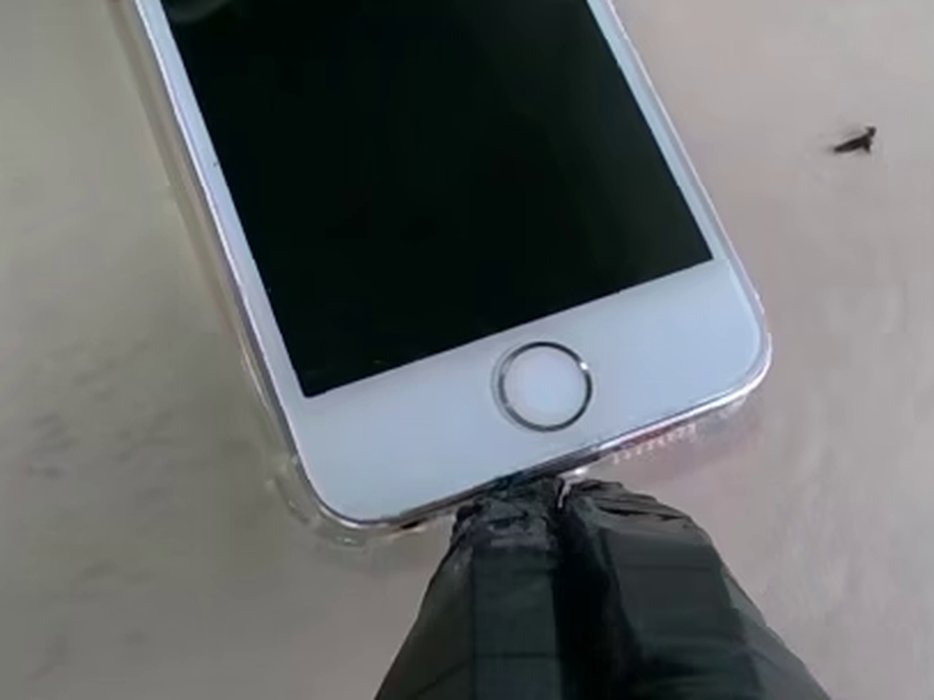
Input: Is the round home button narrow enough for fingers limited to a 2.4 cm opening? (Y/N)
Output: Y
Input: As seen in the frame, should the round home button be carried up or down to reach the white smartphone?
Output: up
